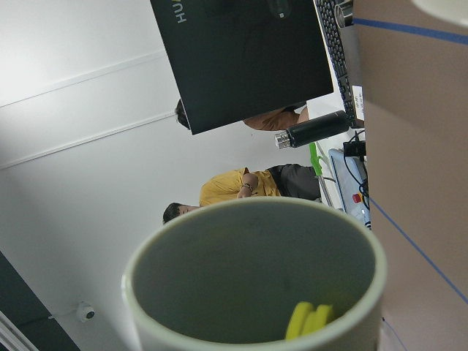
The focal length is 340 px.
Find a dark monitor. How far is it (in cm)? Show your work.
Position in the image: (247, 58)
Opposite edges: (171, 67), (318, 23)
Span in the image = √((318 − 171)² + (67 − 23)²) = 153 px
True span ≈ 31.3 cm
Depth = focal length × true span / span in the image = 340 × 31.3 / 153 = 69.6 cm
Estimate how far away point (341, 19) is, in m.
0.763
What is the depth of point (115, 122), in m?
2.533
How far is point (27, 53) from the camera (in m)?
2.263
